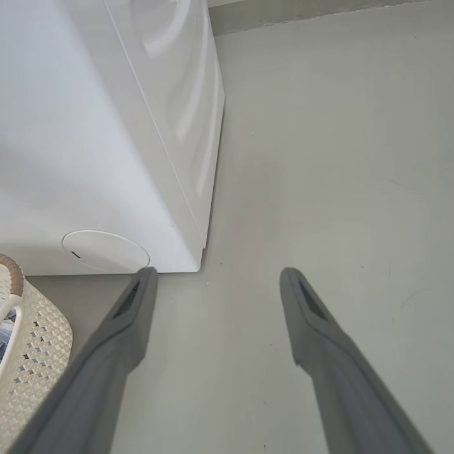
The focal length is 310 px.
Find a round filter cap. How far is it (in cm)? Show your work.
Pixel: (106, 251)
Edge pixels: (62, 239), (148, 264)
Size in pixels = √((148 − 62)² + (264 − 239)²) = 90 px
Physical size ≈ 10.8 cm
Depth = focal length × physical size / size in pixels = 310 × 10.8 / 90 = 37.2 cm
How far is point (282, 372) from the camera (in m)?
0.333
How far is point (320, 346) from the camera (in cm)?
7.5
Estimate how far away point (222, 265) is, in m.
0.423
